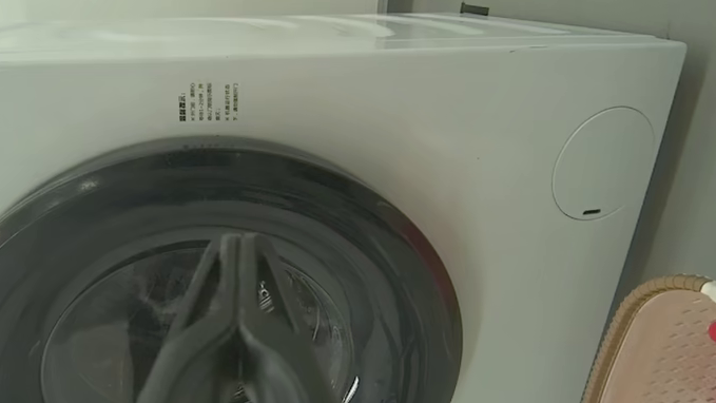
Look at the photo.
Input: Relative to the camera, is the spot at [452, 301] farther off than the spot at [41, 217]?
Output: yes
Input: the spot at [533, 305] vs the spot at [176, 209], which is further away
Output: the spot at [533, 305]
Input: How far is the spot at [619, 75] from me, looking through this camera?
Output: about 50.1 cm
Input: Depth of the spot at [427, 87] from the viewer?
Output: about 45.2 cm
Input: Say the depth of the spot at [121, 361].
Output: about 47.6 cm
